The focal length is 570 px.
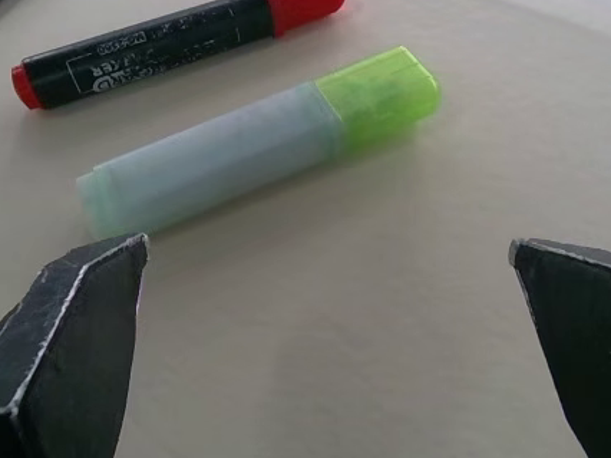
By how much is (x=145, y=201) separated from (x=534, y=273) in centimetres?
9.9

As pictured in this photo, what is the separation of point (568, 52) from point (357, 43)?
70 mm

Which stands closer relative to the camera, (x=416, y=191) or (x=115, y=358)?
(x=115, y=358)

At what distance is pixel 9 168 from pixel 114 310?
0.115 meters

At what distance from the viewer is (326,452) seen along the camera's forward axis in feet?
0.394

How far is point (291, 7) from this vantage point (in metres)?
0.195

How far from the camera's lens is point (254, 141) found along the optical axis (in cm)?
15.6

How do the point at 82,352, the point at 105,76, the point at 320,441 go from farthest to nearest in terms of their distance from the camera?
the point at 105,76 → the point at 320,441 → the point at 82,352

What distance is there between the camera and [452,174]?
162mm

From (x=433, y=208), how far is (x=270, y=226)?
4.5cm

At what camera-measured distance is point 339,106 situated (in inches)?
6.27

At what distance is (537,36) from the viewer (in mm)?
192

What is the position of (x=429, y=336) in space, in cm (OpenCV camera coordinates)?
(2.8, 2.4, 13.3)

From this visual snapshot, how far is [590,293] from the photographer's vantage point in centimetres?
8.1

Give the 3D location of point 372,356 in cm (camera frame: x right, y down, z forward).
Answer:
(1.5, 2.9, 13.1)

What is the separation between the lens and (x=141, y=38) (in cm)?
18.6

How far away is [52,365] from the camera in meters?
0.062

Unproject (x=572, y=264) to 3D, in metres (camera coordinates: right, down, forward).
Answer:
(0.040, 0.005, 0.086)

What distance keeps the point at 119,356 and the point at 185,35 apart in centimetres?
13.6

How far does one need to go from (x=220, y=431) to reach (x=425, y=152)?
0.095m

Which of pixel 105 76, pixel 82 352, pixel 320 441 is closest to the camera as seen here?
pixel 82 352

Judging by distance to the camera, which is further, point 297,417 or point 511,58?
point 511,58

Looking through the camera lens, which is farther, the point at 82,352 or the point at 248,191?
the point at 248,191
